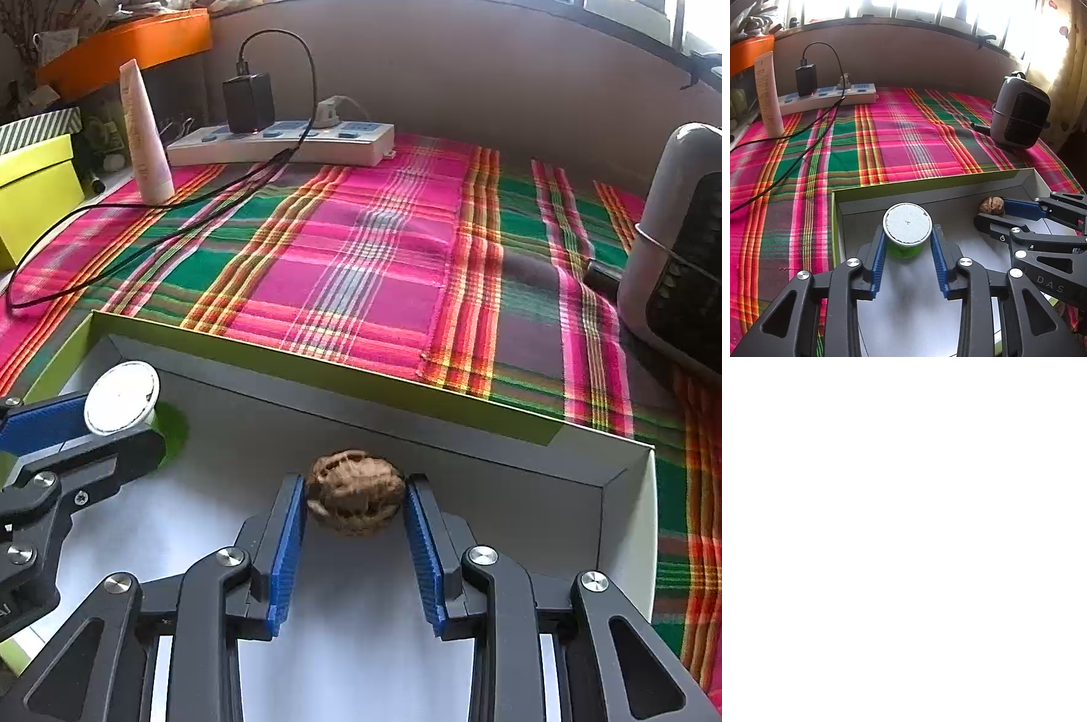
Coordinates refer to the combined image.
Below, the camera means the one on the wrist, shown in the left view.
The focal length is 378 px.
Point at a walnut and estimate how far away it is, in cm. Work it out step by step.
Position in the image: (356, 493)
Endpoints: (307, 475), (400, 509)
Size in the image = √((400 − 307)² + (509 − 475)²) = 99 px
Actual size ≈ 3.0 cm
Distance from the camera = focal length × actual size / size in the image = 378 × 3.0 / 99 = 11.5 cm
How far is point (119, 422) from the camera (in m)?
0.116
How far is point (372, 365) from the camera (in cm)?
16.6
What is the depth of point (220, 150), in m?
0.325
